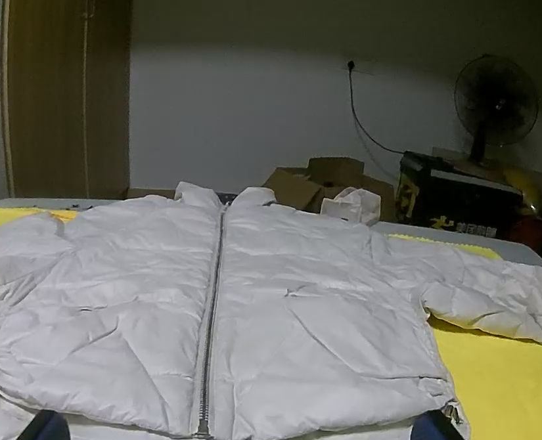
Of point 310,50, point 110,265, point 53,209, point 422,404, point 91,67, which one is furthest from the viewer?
point 310,50

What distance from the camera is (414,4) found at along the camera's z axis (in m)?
1.855

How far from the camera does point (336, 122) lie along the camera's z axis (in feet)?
6.884

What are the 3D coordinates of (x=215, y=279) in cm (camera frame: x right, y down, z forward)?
(-7.5, 7.9, 54.0)

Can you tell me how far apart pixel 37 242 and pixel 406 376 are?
1.877 feet

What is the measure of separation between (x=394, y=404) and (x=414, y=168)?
5.614ft

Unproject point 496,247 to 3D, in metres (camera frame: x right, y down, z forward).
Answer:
(0.553, 0.043, 0.893)

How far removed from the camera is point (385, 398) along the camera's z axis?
0.302 m

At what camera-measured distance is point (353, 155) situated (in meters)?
2.146

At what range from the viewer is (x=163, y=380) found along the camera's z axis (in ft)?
1.038

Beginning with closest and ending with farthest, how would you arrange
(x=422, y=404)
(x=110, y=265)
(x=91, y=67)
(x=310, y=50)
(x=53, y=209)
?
(x=422, y=404)
(x=110, y=265)
(x=53, y=209)
(x=91, y=67)
(x=310, y=50)

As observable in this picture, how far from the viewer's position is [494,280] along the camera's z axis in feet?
1.919

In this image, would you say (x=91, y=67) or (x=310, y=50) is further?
(x=310, y=50)

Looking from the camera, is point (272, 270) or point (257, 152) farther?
point (257, 152)

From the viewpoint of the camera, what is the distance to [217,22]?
6.418 feet

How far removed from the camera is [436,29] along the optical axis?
1.887 m

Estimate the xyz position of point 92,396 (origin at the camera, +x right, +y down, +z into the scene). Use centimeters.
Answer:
(-14.0, 13.4, 27.6)

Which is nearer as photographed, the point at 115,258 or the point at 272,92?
the point at 115,258

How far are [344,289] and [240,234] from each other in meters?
0.231

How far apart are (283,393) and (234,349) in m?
0.082

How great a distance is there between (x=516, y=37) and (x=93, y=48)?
216.2 centimetres

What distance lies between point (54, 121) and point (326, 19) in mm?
1393

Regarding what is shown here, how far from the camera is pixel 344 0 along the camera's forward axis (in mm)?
1882
